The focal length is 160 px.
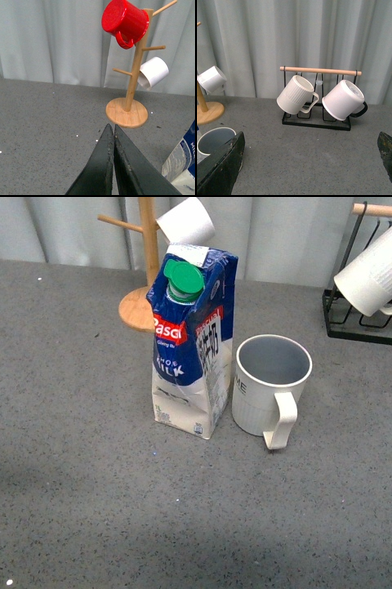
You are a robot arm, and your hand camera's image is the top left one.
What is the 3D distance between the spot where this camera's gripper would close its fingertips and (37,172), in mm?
303

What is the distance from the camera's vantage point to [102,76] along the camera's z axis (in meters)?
0.611

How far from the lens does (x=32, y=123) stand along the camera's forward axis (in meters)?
0.451

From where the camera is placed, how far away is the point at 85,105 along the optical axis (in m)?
0.530

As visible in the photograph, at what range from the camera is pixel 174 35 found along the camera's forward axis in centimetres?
49.0

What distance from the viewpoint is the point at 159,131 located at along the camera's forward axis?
1.507 feet

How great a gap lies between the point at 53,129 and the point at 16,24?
1.192 feet

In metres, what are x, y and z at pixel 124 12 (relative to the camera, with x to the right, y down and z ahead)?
(0.048, -0.154, 0.295)

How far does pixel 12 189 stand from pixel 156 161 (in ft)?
1.034

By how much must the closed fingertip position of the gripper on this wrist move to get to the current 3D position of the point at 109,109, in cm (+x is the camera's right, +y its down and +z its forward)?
(3.0, 1.4, 40.3)

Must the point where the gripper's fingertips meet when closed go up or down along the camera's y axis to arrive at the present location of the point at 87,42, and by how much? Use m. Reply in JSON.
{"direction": "up", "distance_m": 0.202}

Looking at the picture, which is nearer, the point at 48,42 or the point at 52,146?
the point at 52,146

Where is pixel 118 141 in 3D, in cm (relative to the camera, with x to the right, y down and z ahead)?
(1.0, 2.2, 8.1)

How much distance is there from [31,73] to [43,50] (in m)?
0.114

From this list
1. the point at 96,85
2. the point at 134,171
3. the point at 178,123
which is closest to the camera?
the point at 134,171

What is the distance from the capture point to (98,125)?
461mm

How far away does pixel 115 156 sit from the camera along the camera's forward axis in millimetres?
80

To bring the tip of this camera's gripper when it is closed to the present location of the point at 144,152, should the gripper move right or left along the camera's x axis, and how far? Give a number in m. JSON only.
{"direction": "right", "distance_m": 0.108}

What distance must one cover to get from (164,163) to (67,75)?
1.443ft

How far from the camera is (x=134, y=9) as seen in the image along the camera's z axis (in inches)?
12.20

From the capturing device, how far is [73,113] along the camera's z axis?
19.55 inches

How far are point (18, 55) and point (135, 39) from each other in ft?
1.453

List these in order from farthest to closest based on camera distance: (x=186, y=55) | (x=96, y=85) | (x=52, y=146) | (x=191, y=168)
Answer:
(x=96, y=85)
(x=186, y=55)
(x=52, y=146)
(x=191, y=168)

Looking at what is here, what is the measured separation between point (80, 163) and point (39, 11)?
455 millimetres

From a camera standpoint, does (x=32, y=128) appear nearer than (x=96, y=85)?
Yes

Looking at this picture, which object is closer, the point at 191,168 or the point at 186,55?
the point at 191,168

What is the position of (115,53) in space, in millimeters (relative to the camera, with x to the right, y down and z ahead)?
(60, -145, 532)
